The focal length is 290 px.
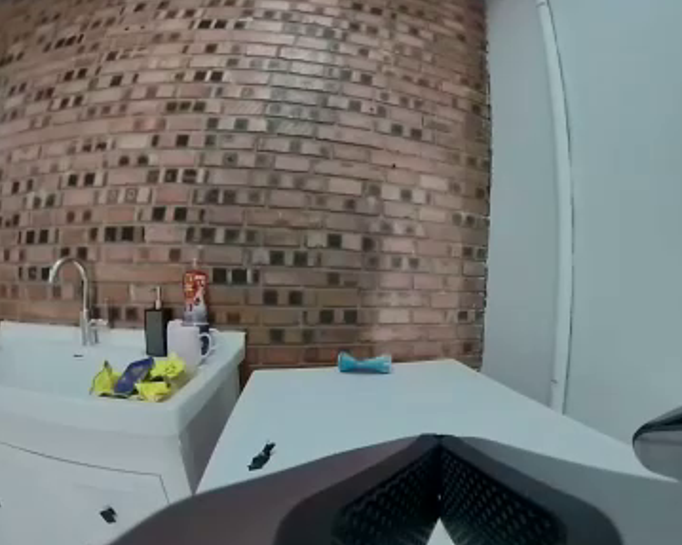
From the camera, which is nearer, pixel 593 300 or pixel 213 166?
pixel 593 300

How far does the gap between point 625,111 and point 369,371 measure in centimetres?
92.1

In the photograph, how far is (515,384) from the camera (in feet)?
2.484

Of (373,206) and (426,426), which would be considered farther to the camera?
(373,206)

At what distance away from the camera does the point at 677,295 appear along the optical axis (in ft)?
0.967

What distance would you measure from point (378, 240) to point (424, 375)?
0.462 meters

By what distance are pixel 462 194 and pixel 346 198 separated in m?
0.426

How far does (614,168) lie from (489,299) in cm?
62.6

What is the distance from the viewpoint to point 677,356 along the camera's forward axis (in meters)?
0.279

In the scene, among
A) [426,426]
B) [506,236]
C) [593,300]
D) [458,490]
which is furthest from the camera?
[506,236]

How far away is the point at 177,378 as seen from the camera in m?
0.537

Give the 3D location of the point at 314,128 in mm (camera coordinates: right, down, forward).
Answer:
(-105, -475, 939)

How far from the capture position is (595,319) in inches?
19.25

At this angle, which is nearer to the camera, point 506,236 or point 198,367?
point 198,367

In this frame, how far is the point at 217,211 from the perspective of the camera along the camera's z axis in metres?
0.911

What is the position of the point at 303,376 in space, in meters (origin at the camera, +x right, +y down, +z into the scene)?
(-0.103, 0.258, 0.714)

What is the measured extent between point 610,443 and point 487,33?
160.9 centimetres

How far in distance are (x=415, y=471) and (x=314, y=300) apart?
857mm

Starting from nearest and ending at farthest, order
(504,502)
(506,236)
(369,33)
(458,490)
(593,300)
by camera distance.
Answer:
1. (504,502)
2. (458,490)
3. (593,300)
4. (506,236)
5. (369,33)

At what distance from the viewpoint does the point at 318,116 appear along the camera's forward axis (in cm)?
94.2

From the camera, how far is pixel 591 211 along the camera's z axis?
0.518m

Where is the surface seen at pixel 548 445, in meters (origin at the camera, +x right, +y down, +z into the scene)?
(0.297, 0.268, 0.311)

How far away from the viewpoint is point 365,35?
3.167 ft
